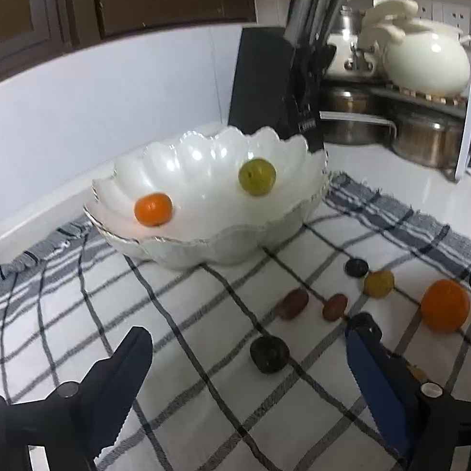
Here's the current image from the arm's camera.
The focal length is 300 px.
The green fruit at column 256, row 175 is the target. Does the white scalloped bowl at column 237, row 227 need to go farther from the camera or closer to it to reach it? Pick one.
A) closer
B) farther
B) farther
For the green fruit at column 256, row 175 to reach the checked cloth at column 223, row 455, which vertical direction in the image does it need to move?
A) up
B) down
B) down
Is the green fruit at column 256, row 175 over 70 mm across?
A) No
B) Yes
A) No
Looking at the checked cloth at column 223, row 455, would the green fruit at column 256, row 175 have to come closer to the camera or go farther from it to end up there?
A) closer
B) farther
A) closer
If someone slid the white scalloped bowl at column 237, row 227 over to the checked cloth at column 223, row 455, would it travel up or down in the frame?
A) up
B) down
B) down
